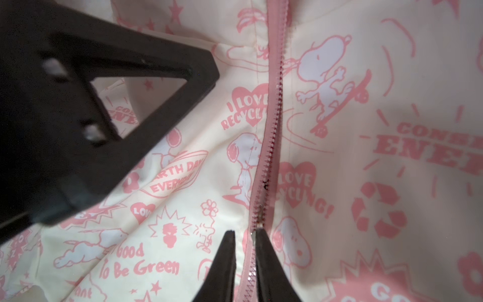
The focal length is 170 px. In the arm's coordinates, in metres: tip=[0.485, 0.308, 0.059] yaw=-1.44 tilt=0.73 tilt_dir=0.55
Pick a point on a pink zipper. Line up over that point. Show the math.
Pink zipper: pixel (264, 191)
Spot straight below the gripper: (255, 234)
Error right in the image ≈ 0.009 m
Error up in the image ≈ 0.027 m
Image right, in the arm's axes = (cos(yaw), sin(yaw)) = (cos(-1.44), sin(-1.44)) = (0.130, -0.991)
Image up, in the arm's axes = (-sin(yaw), cos(yaw)) = (0.991, 0.130)
Move = error right · image right + error up · image up = 0.009 · (0.130, -0.991) + 0.027 · (0.991, 0.130) = (0.028, -0.005) m
Goal = tip + move = (0.485, 0.308) + (0.028, -0.005) = (0.513, 0.303) m
Distance to move = √(0.028² + (-0.005)²) = 0.028 m
Lined up before moving (within 0.02 m)? 0.028 ≥ 0.02, so no
